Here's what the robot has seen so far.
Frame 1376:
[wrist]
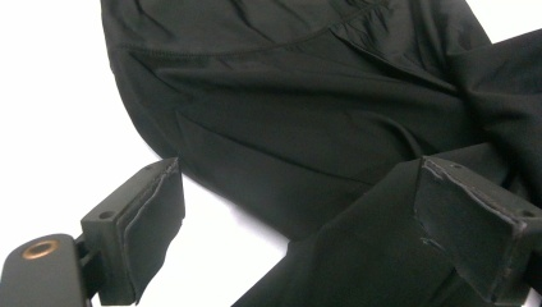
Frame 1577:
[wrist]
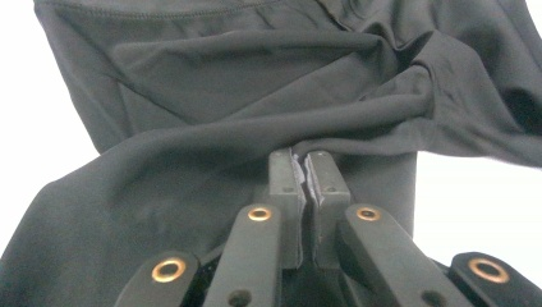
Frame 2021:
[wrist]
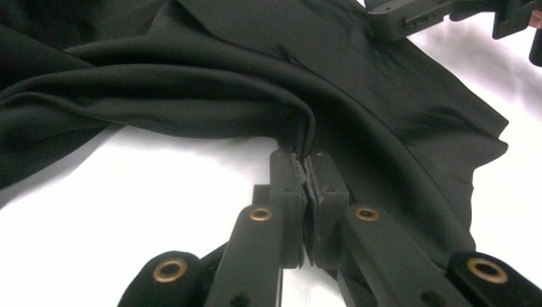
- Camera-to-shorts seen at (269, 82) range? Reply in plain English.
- The depth at the shorts seen at (269, 82) is 5.1 inches.
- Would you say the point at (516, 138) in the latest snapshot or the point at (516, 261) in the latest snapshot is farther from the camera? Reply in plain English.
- Of the pair the point at (516, 138) in the latest snapshot and the point at (516, 261) in the latest snapshot, the one farther out is the point at (516, 138) in the latest snapshot.
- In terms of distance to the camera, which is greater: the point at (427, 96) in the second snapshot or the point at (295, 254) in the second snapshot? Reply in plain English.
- When the point at (427, 96) in the second snapshot and the point at (295, 254) in the second snapshot are compared by camera distance, the farther is the point at (427, 96) in the second snapshot.
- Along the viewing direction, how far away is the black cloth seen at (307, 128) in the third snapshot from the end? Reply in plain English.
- Along the camera's viewing axis, the black cloth seen at (307, 128) in the third snapshot from the end is 7.0 inches out.
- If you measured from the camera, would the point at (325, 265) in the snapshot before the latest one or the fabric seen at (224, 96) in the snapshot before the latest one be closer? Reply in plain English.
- Looking at the point at (325, 265) in the snapshot before the latest one and the fabric seen at (224, 96) in the snapshot before the latest one, what sits nearer the lens is the point at (325, 265) in the snapshot before the latest one.
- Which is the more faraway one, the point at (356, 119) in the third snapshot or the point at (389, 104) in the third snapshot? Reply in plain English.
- Between the point at (356, 119) in the third snapshot and the point at (389, 104) in the third snapshot, the greater distance from the camera belongs to the point at (389, 104) in the third snapshot.
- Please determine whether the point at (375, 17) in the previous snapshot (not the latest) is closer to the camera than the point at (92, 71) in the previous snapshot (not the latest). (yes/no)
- no
